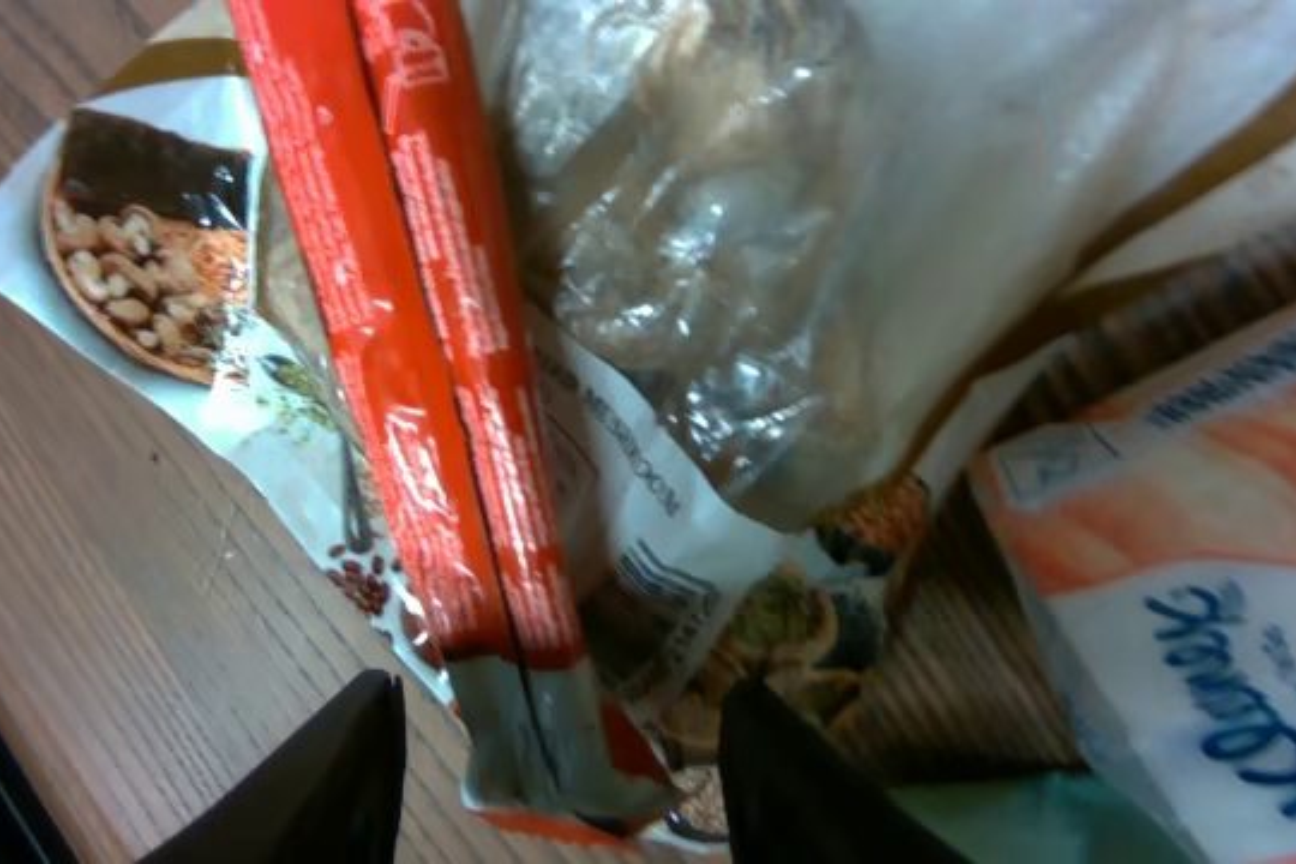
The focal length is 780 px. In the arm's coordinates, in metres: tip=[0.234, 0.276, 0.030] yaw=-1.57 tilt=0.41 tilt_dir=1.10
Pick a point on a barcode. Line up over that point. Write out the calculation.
Barcode: at (649, 610)
Spot straight below the gripper: (567, 714)
Offset right in the picture ≈ 0.008 m
Offset up in the picture ≈ 0.013 m
Picture right, in the arm's axes = (cos(yaw), sin(yaw)) = (cos(-1.57), sin(-1.57)) = (0.001, -1.000)
Picture up, in the arm's axes = (-sin(yaw), cos(yaw)) = (1.000, 0.001)
Move = offset right · picture right + offset up · picture up = 0.008 · (0.001, -1.000) + 0.013 · (1.000, 0.001) = (0.013, -0.008) m
Goal = tip + move = (0.234, 0.276) + (0.013, -0.008) = (0.247, 0.268) m
Length of the move = √(0.013² + (-0.008)²) = 0.015 m
Lined up to begin with (within 0.02 m)? 0.015 < 0.02, so yes
